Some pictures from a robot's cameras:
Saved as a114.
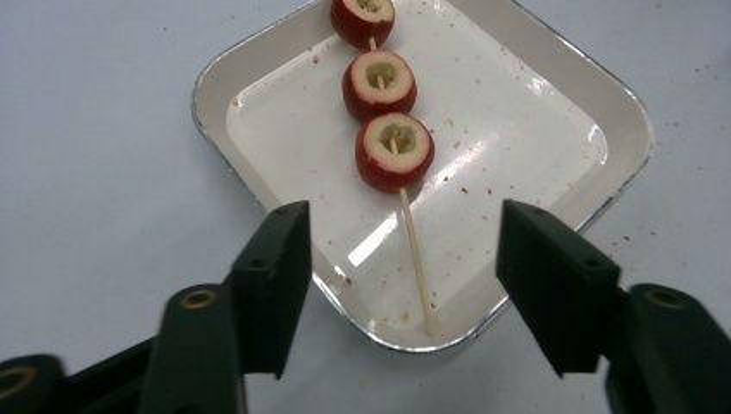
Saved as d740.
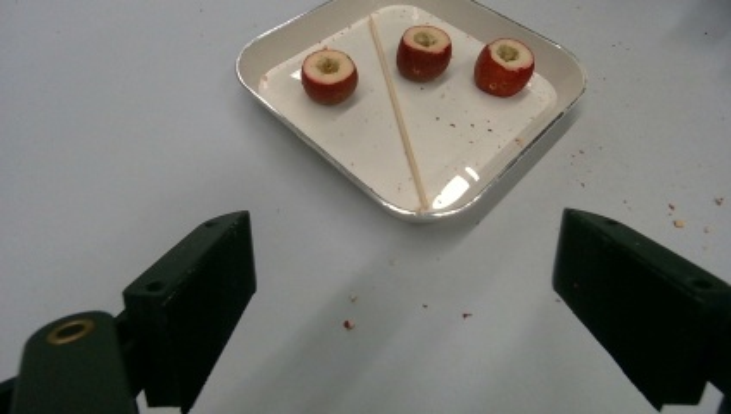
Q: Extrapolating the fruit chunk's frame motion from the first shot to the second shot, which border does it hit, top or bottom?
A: Top.
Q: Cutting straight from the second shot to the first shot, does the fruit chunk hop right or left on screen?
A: Left.
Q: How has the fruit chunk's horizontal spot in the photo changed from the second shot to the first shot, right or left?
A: Left.
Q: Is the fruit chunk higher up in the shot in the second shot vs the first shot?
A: Yes.
